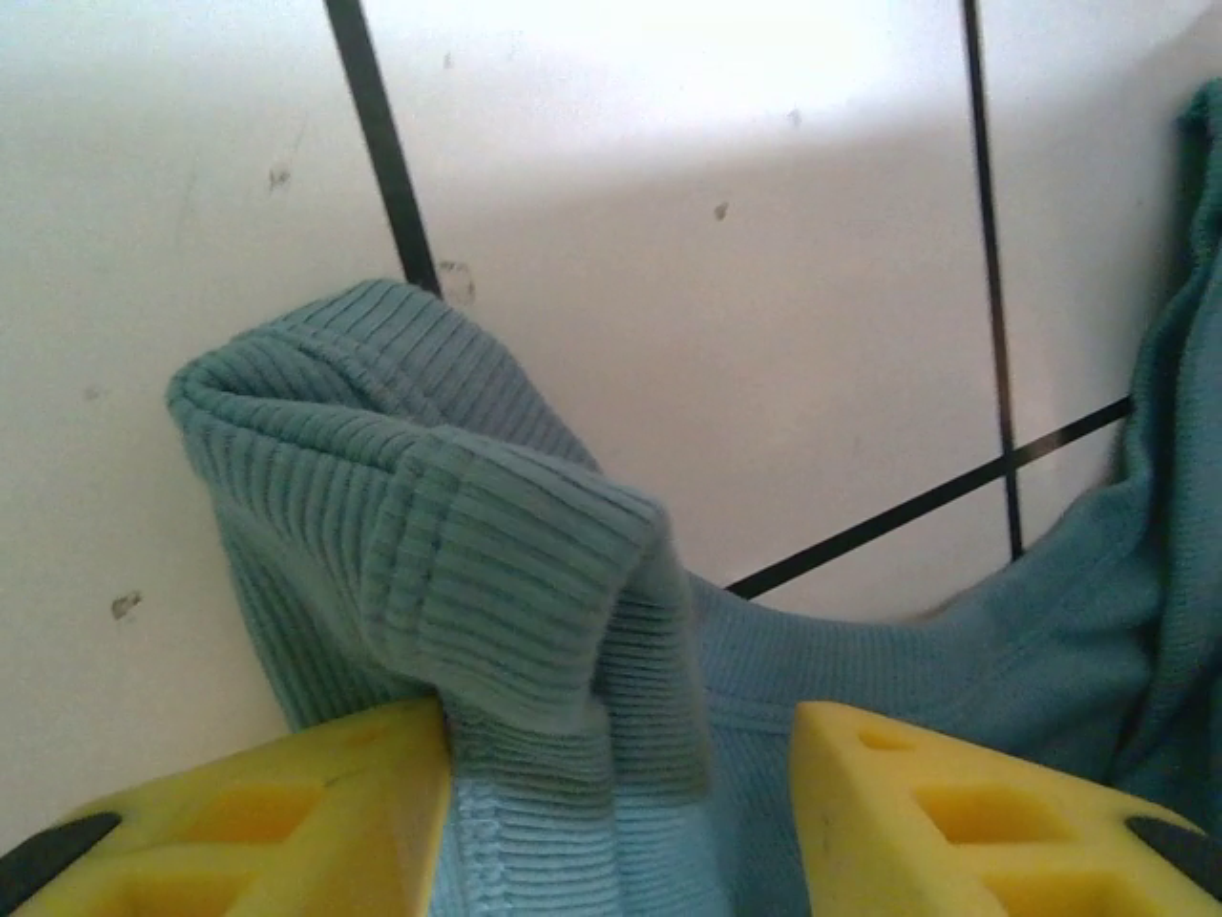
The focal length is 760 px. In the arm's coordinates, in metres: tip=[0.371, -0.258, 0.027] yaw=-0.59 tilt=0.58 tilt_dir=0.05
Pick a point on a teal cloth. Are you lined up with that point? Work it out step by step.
Teal cloth: pixel (426, 535)
Spot straight below the gripper: (618, 738)
Offset right in the image: about -0.026 m
Offset up in the image: about 0.030 m
Image right, in the arm's axes = (cos(yaw), sin(yaw)) = (cos(-0.59), sin(-0.59)) = (0.831, -0.556)
Image up, in the arm's axes = (-sin(yaw), cos(yaw)) = (0.556, 0.831)
Move = offset right * image right + offset up * image up = -0.026 * (0.831, -0.556) + 0.030 * (0.556, 0.831) = (-0.005, 0.039) m
New position = tip + move = (0.371, -0.258) + (-0.005, 0.039) = (0.366, -0.219) m
Length of the move = sqrt((-0.005)^2 + 0.039^2) = 0.039 m
Lined up (within 0.02 m)? 0.039 >= 0.02, so no
